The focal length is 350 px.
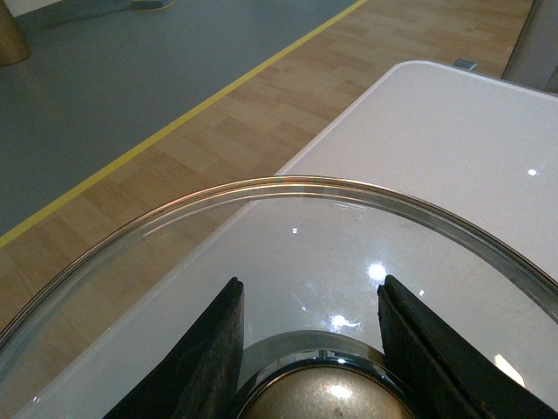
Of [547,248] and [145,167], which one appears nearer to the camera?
[547,248]

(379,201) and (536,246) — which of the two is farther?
(536,246)

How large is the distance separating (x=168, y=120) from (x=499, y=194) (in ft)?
5.371

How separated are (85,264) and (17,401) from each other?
62 millimetres

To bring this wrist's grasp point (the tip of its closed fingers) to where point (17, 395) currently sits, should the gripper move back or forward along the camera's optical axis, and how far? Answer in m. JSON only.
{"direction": "forward", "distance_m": 0.043}

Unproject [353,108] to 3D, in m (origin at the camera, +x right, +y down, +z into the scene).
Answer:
(0.097, -0.136, 0.448)

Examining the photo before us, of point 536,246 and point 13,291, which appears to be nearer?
point 536,246

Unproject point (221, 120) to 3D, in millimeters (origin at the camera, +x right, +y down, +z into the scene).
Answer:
(-281, -466, 1734)

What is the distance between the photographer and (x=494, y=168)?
1.231 feet

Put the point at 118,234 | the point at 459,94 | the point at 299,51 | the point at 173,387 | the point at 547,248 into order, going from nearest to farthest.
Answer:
1. the point at 173,387
2. the point at 118,234
3. the point at 547,248
4. the point at 459,94
5. the point at 299,51

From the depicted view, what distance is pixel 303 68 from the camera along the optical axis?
2.028m

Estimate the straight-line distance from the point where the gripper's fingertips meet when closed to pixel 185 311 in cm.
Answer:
21.6

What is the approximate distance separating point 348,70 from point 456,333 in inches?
84.31

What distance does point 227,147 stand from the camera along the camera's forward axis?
5.258 ft

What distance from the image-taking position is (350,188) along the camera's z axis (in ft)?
0.583

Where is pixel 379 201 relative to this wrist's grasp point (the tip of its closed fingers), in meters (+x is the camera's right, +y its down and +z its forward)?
(0.042, -0.028, 0.072)

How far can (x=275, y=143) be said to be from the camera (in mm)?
1609

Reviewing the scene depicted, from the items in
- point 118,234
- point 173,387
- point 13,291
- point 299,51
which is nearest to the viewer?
point 173,387

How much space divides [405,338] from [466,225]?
102mm

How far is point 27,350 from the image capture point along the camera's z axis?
0.442 feet

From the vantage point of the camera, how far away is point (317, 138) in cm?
41.2

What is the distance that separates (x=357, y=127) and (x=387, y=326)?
36.8 cm

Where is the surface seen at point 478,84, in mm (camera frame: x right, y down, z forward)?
(275, -179, 474)

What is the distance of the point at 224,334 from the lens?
7.5cm

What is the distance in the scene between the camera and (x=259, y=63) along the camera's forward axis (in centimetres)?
204.3

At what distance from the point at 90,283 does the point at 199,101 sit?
5.940 feet

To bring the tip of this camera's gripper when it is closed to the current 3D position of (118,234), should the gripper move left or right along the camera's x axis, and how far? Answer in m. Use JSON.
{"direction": "left", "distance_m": 0.082}
